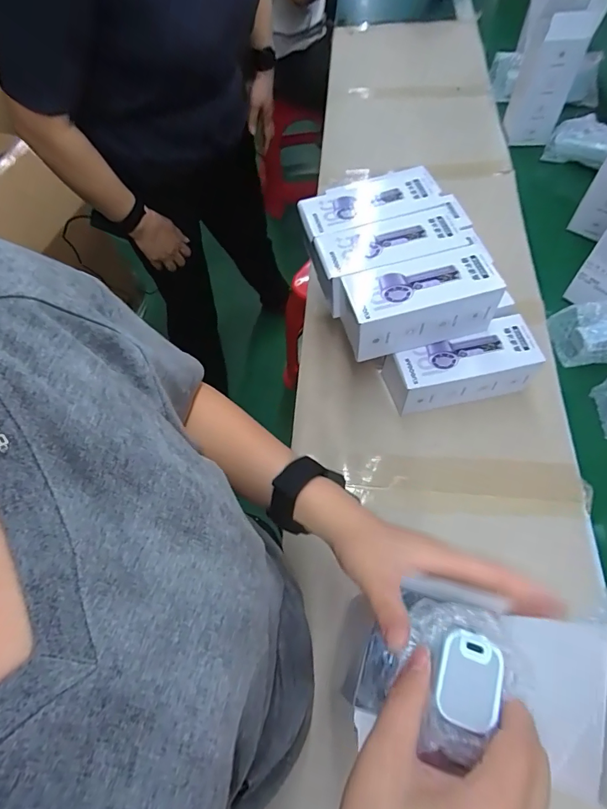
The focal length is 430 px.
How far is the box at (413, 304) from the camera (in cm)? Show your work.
Edges: (340, 320), (502, 279)
Physical size ≈ 19.3 cm
Size in the image = √((502 − 340)² + (320 − 279)²) = 167 px
Depth = focal length × physical size ÷ size in the image = 430 × 19.3 ÷ 167 = 49.7 cm
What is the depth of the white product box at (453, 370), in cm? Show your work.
Edges: (390, 395), (537, 344)
Physical size ≈ 19.1 cm
Size in the image = √((537 − 390)² + (395 − 344)²) = 156 px
Depth = focal length × physical size ÷ size in the image = 430 × 19.1 ÷ 156 = 52.6 cm
